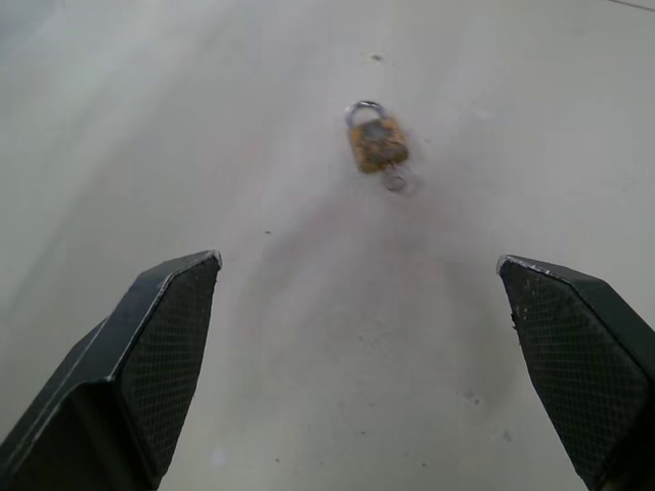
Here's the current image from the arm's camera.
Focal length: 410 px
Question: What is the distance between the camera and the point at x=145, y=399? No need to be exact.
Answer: about 6 cm

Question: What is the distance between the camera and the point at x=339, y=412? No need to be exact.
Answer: about 11 cm

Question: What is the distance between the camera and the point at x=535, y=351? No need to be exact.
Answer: about 9 cm

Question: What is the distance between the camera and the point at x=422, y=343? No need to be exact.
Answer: about 12 cm

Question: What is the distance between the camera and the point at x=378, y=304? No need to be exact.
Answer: about 13 cm

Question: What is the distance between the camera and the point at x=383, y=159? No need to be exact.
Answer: about 15 cm

